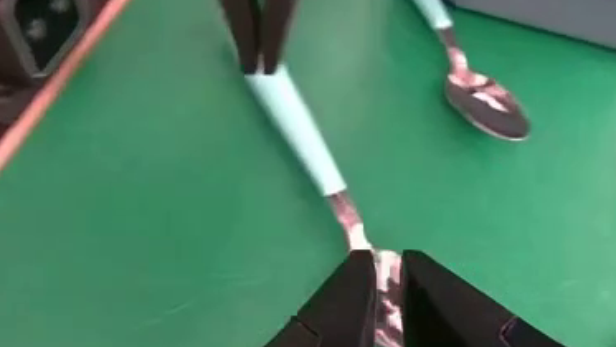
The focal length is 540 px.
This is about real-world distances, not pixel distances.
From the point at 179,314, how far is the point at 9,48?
0.12 m

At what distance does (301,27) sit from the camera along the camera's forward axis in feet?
0.98

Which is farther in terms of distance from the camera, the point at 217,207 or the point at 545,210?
the point at 545,210

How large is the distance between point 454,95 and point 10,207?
21.3 centimetres

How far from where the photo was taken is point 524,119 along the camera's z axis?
280 millimetres

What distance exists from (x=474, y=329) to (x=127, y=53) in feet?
0.78

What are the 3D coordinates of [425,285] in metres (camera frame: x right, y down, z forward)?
(0.019, 0.018, 0.086)

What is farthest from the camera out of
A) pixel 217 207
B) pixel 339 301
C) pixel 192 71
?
pixel 192 71

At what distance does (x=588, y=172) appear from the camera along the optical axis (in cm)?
28.8

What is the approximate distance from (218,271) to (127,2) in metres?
0.15

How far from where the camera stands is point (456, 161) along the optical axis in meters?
0.27

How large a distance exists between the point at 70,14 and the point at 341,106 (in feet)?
0.43

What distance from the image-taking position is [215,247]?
0.23m

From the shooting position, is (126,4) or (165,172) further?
(126,4)

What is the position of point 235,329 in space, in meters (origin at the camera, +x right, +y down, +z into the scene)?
(-0.028, 0.061, 0.211)

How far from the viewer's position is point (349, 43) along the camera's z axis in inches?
11.75

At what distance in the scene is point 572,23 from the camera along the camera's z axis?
32.2cm

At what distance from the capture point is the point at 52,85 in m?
0.25

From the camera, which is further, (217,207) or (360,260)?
(217,207)

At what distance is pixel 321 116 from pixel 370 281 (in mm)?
187

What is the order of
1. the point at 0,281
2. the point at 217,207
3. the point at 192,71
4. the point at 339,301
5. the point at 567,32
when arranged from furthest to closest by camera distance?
1. the point at 567,32
2. the point at 192,71
3. the point at 217,207
4. the point at 0,281
5. the point at 339,301

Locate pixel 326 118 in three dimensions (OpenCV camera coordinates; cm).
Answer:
(1.0, -2.7, 27.0)

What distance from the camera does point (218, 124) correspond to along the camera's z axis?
0.26 m
